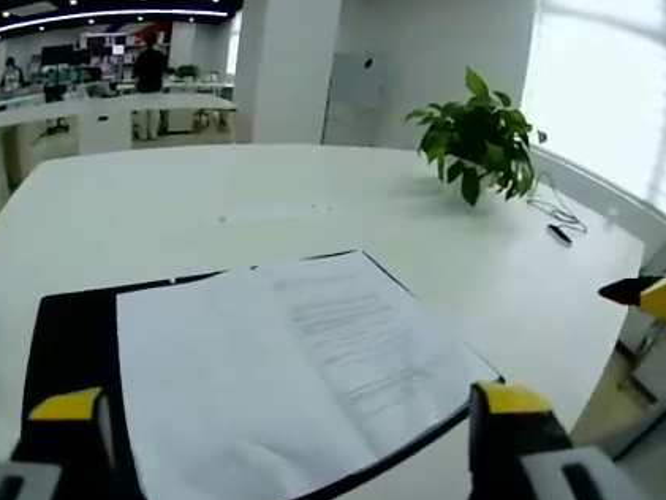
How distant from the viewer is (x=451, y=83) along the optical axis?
2564mm

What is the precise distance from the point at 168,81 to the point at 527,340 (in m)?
5.46

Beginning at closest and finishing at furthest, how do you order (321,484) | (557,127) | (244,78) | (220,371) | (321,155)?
(321,484)
(220,371)
(321,155)
(557,127)
(244,78)

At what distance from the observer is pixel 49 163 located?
703 millimetres

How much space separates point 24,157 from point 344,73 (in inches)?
138.78

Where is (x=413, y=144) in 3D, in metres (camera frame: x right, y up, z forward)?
(0.799, 1.004, 3.053)

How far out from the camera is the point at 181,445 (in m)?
0.21

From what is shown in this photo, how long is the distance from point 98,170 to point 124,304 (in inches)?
23.18

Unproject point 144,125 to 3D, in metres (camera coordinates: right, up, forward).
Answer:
(-2.582, 1.742, 3.870)

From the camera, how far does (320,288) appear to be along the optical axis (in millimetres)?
431

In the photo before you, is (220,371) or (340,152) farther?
(340,152)

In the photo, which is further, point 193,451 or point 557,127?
point 557,127

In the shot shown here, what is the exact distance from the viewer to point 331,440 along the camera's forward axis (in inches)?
9.65

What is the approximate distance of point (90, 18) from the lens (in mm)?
4155

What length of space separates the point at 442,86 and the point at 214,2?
5432mm

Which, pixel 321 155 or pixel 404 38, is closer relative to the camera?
pixel 321 155

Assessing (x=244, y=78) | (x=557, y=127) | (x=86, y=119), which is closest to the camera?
(x=86, y=119)

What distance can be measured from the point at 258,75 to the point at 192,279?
2.60 metres

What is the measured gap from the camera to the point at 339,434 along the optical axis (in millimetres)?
251

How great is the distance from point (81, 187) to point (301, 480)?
0.75 m

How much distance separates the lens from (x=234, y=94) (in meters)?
2.89

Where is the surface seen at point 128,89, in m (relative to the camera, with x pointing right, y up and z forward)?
(-2.701, 2.192, 3.503)

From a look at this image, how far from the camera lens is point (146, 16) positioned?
191.56 inches
